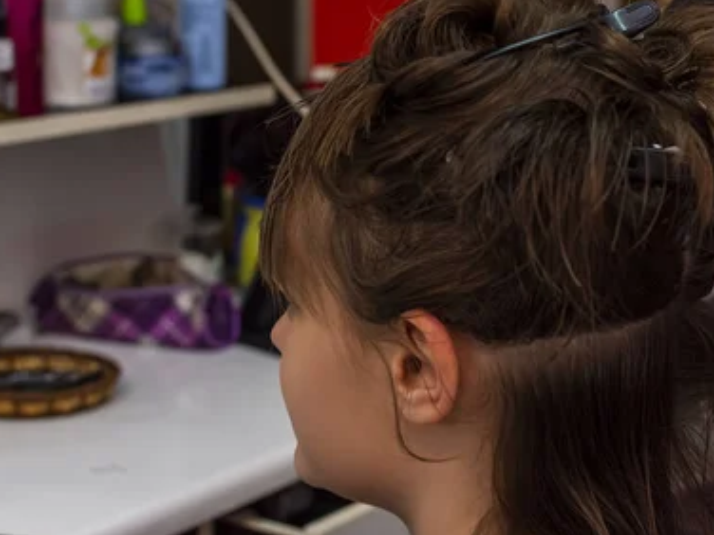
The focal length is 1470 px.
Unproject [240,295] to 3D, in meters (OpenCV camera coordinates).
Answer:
(-0.17, 0.04, 2.15)

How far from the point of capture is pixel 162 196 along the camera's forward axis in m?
2.31

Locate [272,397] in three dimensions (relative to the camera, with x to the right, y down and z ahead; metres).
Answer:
(-0.10, 0.16, 1.83)

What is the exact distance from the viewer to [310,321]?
1.02 metres

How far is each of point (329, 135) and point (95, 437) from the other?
822mm

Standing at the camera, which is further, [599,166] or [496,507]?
[496,507]

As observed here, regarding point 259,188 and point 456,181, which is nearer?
point 456,181

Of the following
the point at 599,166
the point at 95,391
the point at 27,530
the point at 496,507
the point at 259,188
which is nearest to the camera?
the point at 599,166

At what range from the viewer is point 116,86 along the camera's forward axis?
6.32 ft

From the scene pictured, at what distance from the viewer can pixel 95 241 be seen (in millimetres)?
2227

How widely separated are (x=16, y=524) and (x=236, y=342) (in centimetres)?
67

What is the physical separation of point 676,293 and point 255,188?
128 cm

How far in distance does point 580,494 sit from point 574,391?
0.23 feet

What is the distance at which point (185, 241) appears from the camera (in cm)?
218

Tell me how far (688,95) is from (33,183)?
1366 millimetres

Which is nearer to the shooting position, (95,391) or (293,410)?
(293,410)

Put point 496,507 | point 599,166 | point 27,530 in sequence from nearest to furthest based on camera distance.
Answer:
point 599,166 < point 496,507 < point 27,530

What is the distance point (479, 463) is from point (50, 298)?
3.91 feet

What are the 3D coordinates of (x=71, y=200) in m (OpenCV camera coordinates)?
(-0.42, -0.10, 2.17)

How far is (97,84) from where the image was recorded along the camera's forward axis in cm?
185

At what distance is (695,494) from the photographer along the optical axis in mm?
1060

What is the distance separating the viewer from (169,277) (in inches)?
82.7

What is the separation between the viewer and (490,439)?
3.21ft
